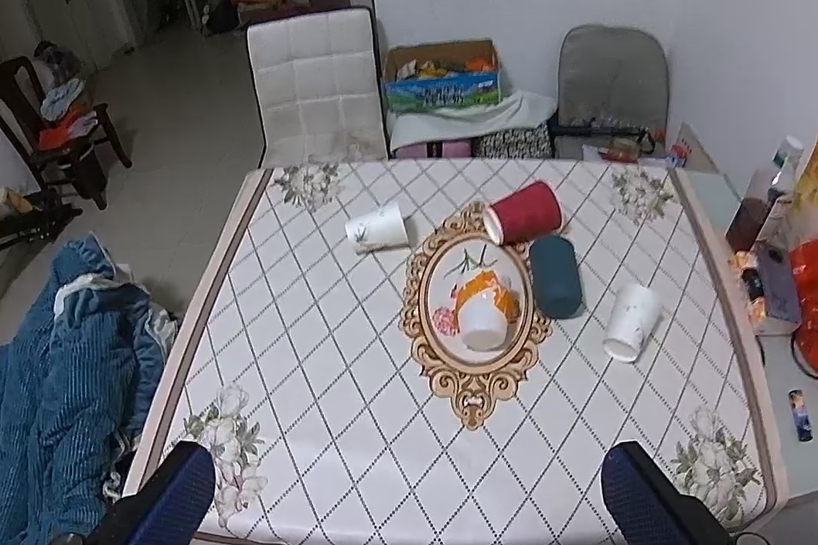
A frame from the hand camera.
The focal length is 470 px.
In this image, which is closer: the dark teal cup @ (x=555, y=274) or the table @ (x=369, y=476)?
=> table
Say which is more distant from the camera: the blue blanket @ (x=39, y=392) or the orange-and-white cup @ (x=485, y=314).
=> blue blanket
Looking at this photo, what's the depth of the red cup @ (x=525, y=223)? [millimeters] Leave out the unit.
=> 698
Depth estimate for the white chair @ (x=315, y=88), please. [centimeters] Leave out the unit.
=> 138.2
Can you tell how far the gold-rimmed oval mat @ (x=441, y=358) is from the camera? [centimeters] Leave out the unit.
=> 63.0
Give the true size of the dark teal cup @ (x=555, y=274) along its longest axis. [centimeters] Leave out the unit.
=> 12.4
